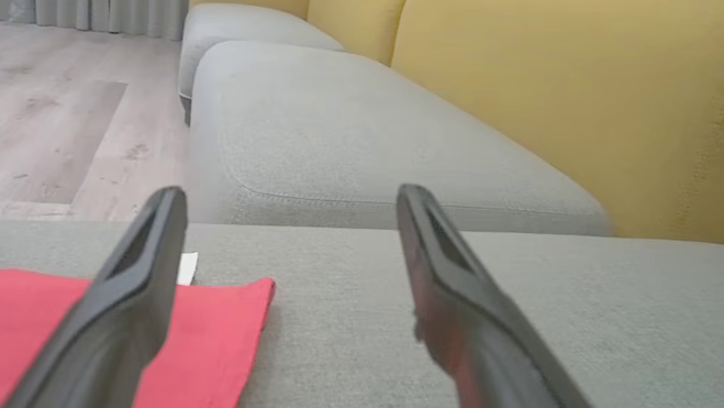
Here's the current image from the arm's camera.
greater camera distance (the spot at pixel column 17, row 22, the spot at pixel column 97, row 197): spot at pixel column 17, row 22
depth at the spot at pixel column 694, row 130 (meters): 0.75
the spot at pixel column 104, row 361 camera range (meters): 0.06
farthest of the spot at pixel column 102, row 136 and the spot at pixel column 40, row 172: spot at pixel column 102, row 136
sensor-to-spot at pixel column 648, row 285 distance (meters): 0.48
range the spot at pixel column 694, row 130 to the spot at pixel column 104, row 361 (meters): 0.84
